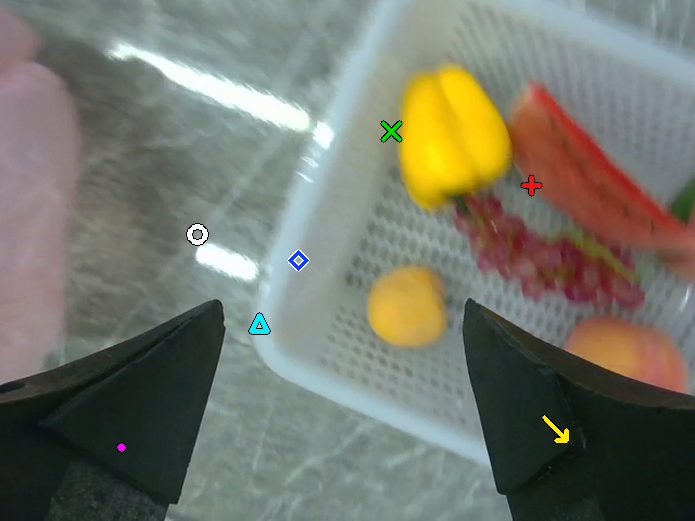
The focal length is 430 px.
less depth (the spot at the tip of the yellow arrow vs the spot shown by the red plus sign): The spot at the tip of the yellow arrow
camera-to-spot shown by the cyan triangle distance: 272 millimeters
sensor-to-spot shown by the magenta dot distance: 87 millimeters
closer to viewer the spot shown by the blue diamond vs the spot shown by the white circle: The spot shown by the blue diamond
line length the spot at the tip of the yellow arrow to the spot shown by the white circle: 349 millimeters
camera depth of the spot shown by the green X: 313 millimeters
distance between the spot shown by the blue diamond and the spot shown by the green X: 122 millimeters
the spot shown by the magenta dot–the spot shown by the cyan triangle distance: 186 millimeters
